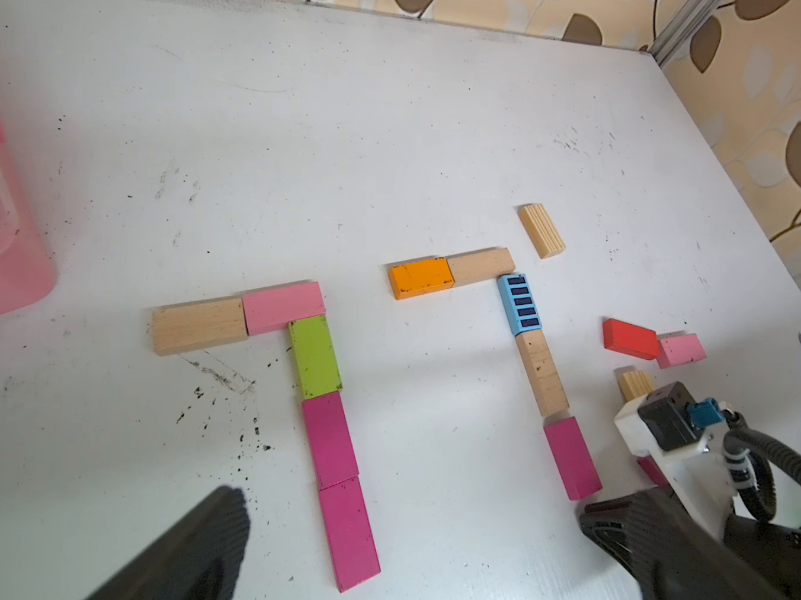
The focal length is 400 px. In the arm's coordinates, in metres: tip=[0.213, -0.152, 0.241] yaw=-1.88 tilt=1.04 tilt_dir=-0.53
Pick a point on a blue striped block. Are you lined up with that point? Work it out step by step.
Blue striped block: at (519, 305)
Spot straight below the gripper: (332, 523)
Error right in the image ≈ 0.161 m
Error up in the image ≈ 0.180 m
Image right, in the arm's axes = (cos(yaw), sin(yaw)) = (cos(-1.88), sin(-1.88)) = (-0.304, -0.953)
Image up, in the arm's axes = (-sin(yaw), cos(yaw)) = (0.953, -0.304)
Move = error right × image right + error up × image up = 0.161 × (-0.304, -0.953) + 0.180 × (0.953, -0.304) = (0.123, -0.208) m
Target = tip + move = (0.213, -0.152) + (0.123, -0.208) = (0.336, -0.360) m
Length of the move = √(0.123² + (-0.208)²) = 0.242 m
Lined up (within 0.02 m)? 0.242 ≥ 0.02, so no
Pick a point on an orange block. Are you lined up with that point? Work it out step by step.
Orange block: at (421, 277)
Spot straight below the gripper: (332, 523)
Error right in the image ≈ 0.056 m
Error up in the image ≈ 0.188 m
Image right, in the arm's axes = (cos(yaw), sin(yaw)) = (cos(-1.88), sin(-1.88)) = (-0.304, -0.953)
Image up, in the arm's axes = (-sin(yaw), cos(yaw)) = (0.953, -0.304)
Move = error right × image right + error up × image up = 0.056 × (-0.304, -0.953) + 0.188 × (0.953, -0.304) = (0.162, -0.111) m
Target = tip + move = (0.213, -0.152) + (0.162, -0.111) = (0.375, -0.263) m
Length of the move = √(0.162² + (-0.111)²) = 0.196 m
Lined up (within 0.02 m)? 0.196 ≥ 0.02, so no
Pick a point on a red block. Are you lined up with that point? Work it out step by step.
Red block: at (630, 338)
Spot straight below the gripper: (332, 523)
Error right in the image ≈ 0.290 m
Error up in the image ≈ 0.162 m
Image right, in the arm's axes = (cos(yaw), sin(yaw)) = (cos(-1.88), sin(-1.88)) = (-0.304, -0.953)
Image up, in the arm's axes = (-sin(yaw), cos(yaw)) = (0.953, -0.304)
Move = error right × image right + error up × image up = 0.290 × (-0.304, -0.953) + 0.162 × (0.953, -0.304) = (0.066, -0.326) m
Target = tip + move = (0.213, -0.152) + (0.066, -0.326) = (0.279, -0.478) m
Length of the move = √(0.066² + (-0.326)²) = 0.333 m
Lined up (within 0.02 m)? 0.333 ≥ 0.02, so no
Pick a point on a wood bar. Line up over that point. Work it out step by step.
Wood bar: at (481, 265)
Spot straight below the gripper: (332, 523)
Error right in the image ≈ 0.119 m
Error up in the image ≈ 0.215 m
Image right, in the arm's axes = (cos(yaw), sin(yaw)) = (cos(-1.88), sin(-1.88)) = (-0.304, -0.953)
Image up, in the arm's axes = (-sin(yaw), cos(yaw)) = (0.953, -0.304)
Move = error right × image right + error up × image up = 0.119 × (-0.304, -0.953) + 0.215 × (0.953, -0.304) = (0.169, -0.179) m
Target = tip + move = (0.213, -0.152) + (0.169, -0.179) = (0.382, -0.331) m
Length of the move = √(0.169² + (-0.179)²) = 0.246 m
Already lined up (within 0.02 m)? 0.246 ≥ 0.02, so no
